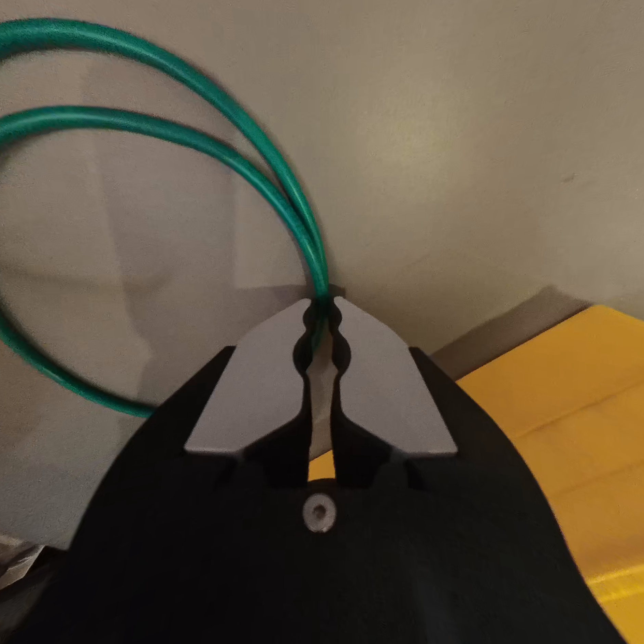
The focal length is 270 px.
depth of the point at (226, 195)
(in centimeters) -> 12 centimetres
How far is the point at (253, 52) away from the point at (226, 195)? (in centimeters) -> 5 centimetres
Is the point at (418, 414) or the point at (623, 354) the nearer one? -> the point at (418, 414)
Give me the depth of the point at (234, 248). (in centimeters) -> 13 centimetres
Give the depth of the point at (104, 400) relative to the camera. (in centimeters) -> 16 centimetres
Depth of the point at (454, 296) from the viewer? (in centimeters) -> 15 centimetres
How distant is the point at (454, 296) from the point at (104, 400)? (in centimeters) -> 21 centimetres
